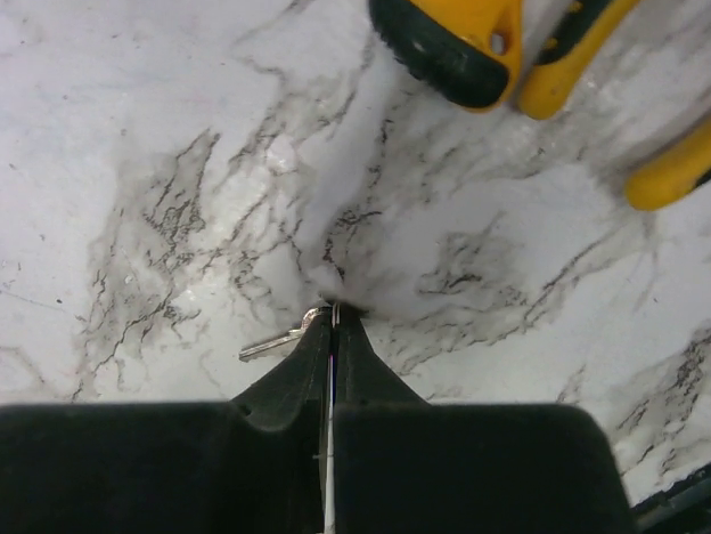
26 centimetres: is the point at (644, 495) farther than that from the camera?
no

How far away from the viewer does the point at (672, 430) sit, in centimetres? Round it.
~16 centimetres

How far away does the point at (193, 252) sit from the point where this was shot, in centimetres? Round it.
~15 centimetres

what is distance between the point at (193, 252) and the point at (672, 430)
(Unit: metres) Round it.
~0.18 metres

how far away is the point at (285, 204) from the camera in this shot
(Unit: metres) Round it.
~0.14 metres

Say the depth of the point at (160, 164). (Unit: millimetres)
~138 millimetres

